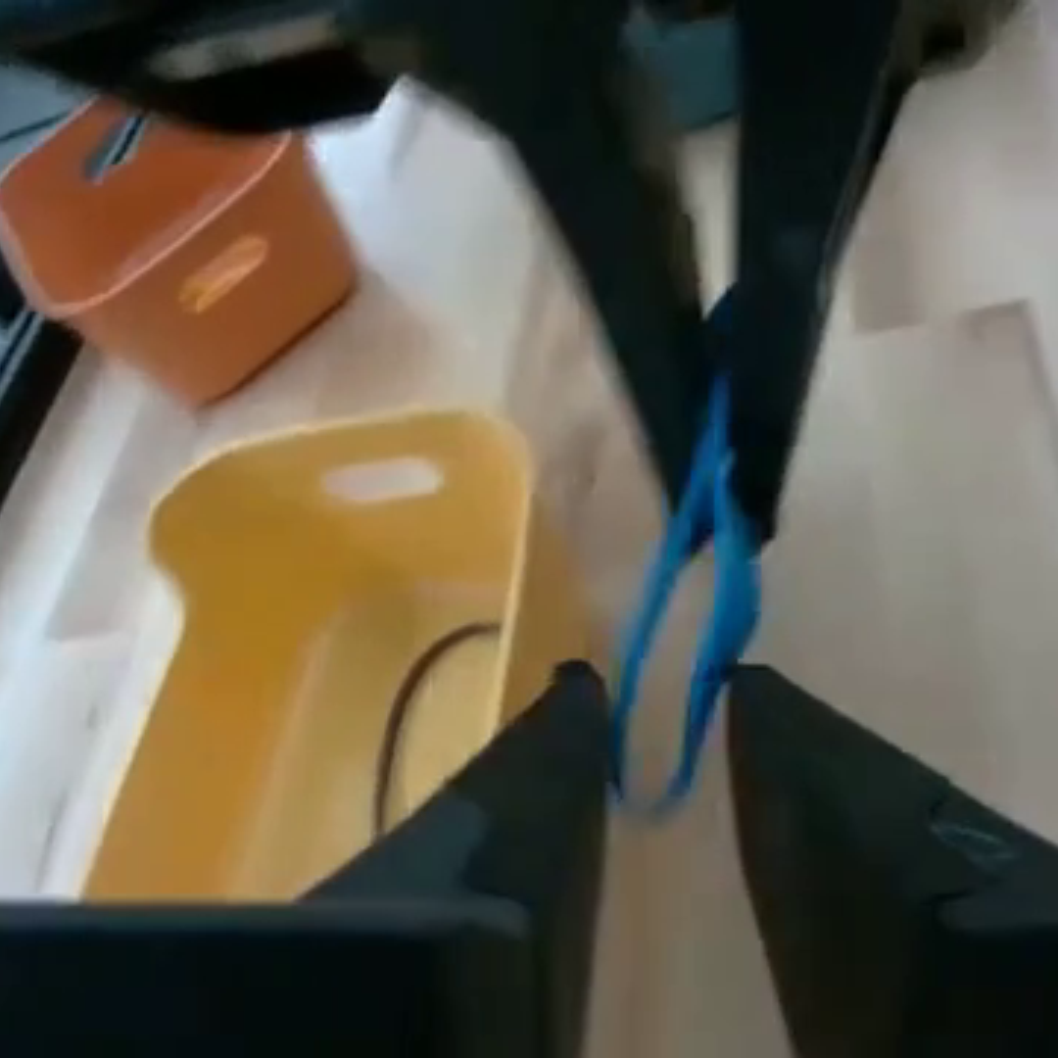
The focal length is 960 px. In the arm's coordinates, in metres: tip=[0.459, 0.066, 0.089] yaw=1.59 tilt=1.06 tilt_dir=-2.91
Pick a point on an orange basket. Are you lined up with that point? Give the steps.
Orange basket: at (224, 216)
Spot straight below the gripper: (816, 930)
Gap right in the image ~ -0.139 m
Gap up in the image ~ 0.211 m
Image right, in the arm's axes = (cos(yaw), sin(yaw)) = (cos(1.59), sin(1.59)) = (-0.019, 1.000)
Image up, in the arm's axes = (-sin(yaw), cos(yaw)) = (-1.000, -0.019)
Move = gap right * image right + gap up * image up = -0.139 * (-0.019, 1.000) + 0.211 * (-1.000, -0.019) = (-0.208, -0.143) m
Goal = tip + move = (0.459, 0.066) + (-0.208, -0.143) = (0.251, -0.077) m
Length of the move = sqrt((-0.208)**2 + (-0.143)**2) = 0.252 m
Lined up (within 0.02 m)? 0.252 >= 0.02, so no
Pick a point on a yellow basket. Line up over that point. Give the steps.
Yellow basket: at (360, 556)
Spot straight below the gripper: (816, 930)
Gap right in the image ~ -0.099 m
Gap up in the image ~ 0.097 m
Image right, in the arm's axes = (cos(yaw), sin(yaw)) = (cos(1.59), sin(1.59)) = (-0.019, 1.000)
Image up, in the arm's axes = (-sin(yaw), cos(yaw)) = (-1.000, -0.019)
Move = gap right * image right + gap up * image up = -0.099 * (-0.019, 1.000) + 0.097 * (-1.000, -0.019) = (-0.095, -0.101) m
Goal = tip + move = (0.459, 0.066) + (-0.095, -0.101) = (0.364, -0.035) m
Length of the move = sqrt((-0.095)**2 + (-0.101)**2) = 0.139 m
Lined up already (within 0.02 m)? 0.139 >= 0.02, so no
